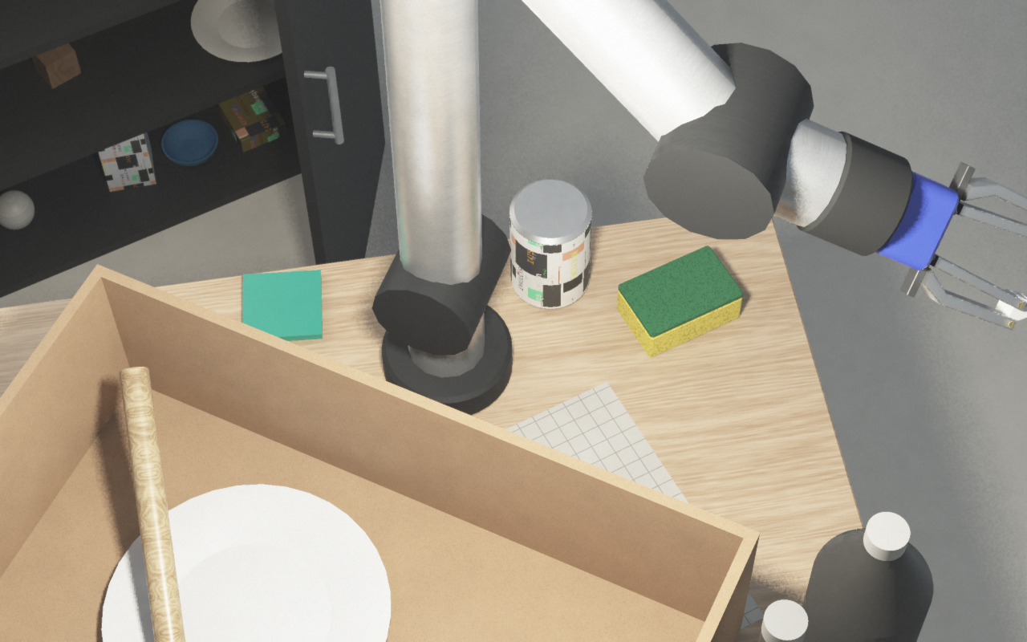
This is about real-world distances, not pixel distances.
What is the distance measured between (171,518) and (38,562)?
11.9cm

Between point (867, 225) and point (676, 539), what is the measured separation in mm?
357

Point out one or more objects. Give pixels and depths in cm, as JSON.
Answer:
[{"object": "tile", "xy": [284, 304], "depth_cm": 184.0}, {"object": "sponge", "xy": [679, 301], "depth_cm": 180.0}]

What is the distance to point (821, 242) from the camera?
112.27 inches

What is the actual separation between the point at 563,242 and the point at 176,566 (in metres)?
0.440

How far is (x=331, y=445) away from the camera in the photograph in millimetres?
1718

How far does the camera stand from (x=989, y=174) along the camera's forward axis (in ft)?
9.574

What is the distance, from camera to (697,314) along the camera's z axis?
1.792 metres

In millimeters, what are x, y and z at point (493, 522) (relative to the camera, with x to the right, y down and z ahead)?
(-17, 172, 1692)

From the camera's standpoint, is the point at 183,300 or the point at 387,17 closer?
the point at 387,17

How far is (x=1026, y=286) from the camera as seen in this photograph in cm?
280.5

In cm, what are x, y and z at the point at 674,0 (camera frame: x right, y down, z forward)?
(25.4, -50.6, 311.8)

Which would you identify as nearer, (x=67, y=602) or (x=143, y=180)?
(x=67, y=602)

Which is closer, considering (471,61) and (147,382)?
(471,61)

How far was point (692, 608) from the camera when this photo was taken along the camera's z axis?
65.04 inches

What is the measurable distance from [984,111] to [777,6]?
1.209 ft

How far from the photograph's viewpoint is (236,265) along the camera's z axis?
283.9 centimetres

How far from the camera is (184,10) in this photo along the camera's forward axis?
9.192ft
